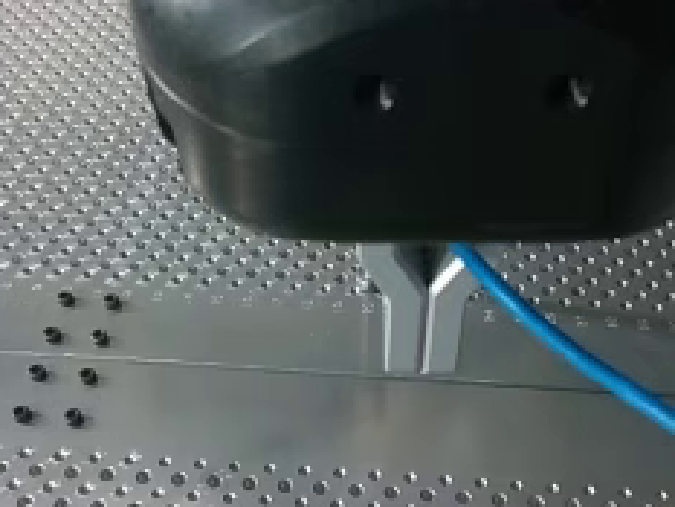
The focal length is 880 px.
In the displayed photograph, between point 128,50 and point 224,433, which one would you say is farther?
point 128,50

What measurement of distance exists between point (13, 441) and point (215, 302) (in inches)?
5.91

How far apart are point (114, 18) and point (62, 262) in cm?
30.0

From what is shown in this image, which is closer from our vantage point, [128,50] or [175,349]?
[175,349]

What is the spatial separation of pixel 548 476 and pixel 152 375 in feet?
0.801

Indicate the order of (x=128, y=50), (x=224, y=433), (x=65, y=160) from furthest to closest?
(x=128, y=50) > (x=65, y=160) > (x=224, y=433)

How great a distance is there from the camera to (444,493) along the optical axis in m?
0.481

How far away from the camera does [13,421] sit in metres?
0.515

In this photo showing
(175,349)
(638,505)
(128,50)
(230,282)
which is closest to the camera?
(638,505)

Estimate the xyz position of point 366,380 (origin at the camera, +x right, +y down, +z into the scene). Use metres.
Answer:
(0.018, 0.078, 0.535)

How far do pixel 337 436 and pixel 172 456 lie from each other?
0.312 feet

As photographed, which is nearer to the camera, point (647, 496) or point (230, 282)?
point (647, 496)

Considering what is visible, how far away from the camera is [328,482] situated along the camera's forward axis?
0.486m

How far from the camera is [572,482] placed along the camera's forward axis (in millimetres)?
487

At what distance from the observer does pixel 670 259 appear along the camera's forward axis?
0.608 metres

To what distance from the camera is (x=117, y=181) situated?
0.662m

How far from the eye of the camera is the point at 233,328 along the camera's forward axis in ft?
1.853

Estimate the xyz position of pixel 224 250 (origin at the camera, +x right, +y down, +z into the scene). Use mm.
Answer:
(-78, -2, 613)

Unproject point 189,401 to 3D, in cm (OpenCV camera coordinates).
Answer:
(-8.9, 8.9, 52.5)

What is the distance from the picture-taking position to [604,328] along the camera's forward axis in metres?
0.565

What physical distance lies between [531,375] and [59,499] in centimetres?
28.6

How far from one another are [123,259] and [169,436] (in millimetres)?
150

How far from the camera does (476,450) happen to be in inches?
19.74
